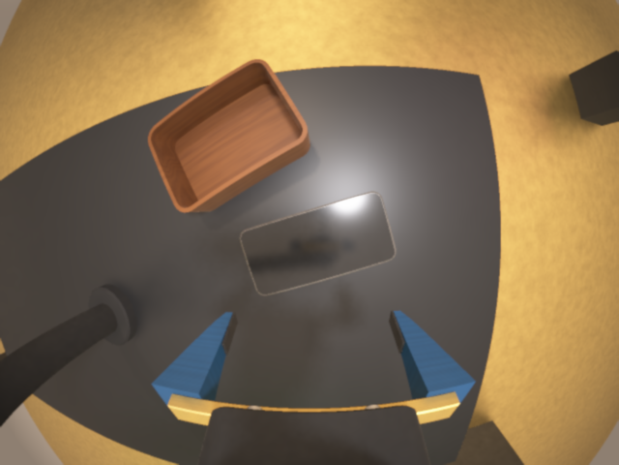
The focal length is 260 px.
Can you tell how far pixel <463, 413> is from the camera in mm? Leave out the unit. 286
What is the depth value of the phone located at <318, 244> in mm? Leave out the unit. 266
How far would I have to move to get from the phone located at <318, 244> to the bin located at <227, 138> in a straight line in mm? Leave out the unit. 153
